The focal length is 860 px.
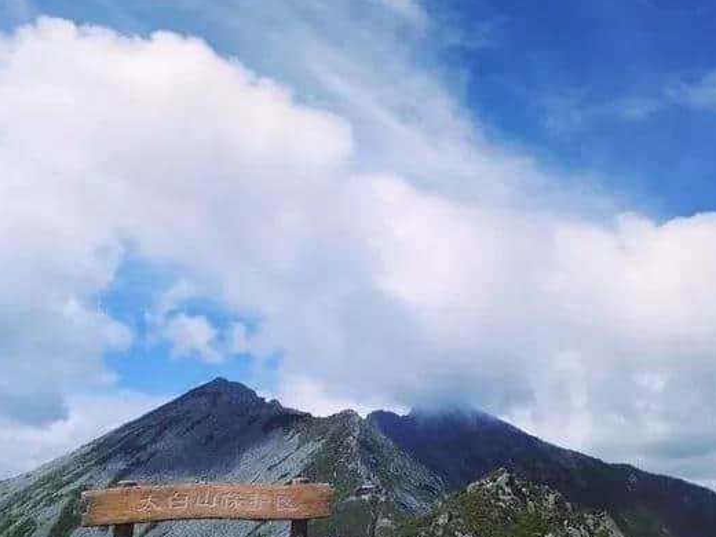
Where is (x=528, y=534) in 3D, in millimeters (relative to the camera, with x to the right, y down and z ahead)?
(9285, 14612, 46609)

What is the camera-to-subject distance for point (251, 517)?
73.0 feet

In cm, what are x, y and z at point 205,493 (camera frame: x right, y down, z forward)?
(-396, 589, 2236)

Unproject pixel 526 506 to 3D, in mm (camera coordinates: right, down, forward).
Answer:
(10184, 14412, 51568)

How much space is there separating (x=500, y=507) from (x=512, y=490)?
12.0ft

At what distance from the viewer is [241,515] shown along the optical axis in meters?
22.1

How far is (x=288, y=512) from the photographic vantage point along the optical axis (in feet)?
72.8

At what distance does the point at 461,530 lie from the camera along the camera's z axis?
1745 inches

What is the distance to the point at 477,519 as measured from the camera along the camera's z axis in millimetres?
46171

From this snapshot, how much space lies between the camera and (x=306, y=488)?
22.4 m

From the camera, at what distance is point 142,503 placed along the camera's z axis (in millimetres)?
21802

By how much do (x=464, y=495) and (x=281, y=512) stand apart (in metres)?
30.2

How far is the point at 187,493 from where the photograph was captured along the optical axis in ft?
72.9

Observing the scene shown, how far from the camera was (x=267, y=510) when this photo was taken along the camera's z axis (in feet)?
72.7
